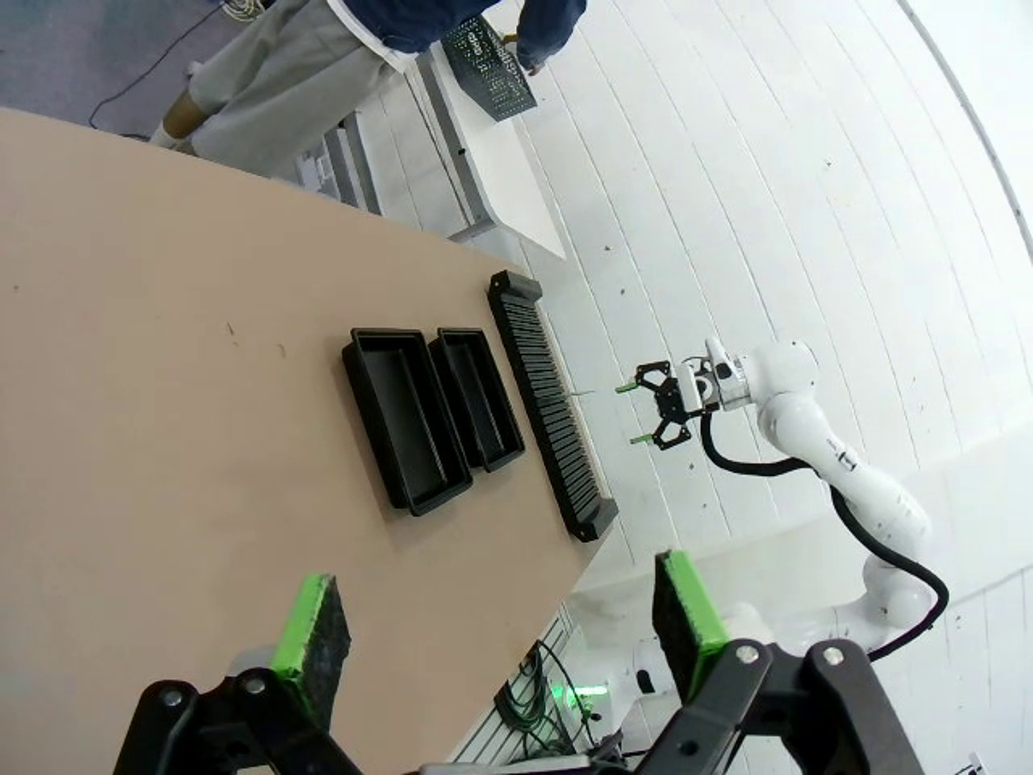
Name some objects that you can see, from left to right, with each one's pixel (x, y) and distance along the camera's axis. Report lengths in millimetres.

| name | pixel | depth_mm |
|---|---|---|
| black plastic tray | [409, 423] | 628 |
| black plastic tray | [476, 397] | 795 |
| black slotted rack | [586, 514] | 988 |

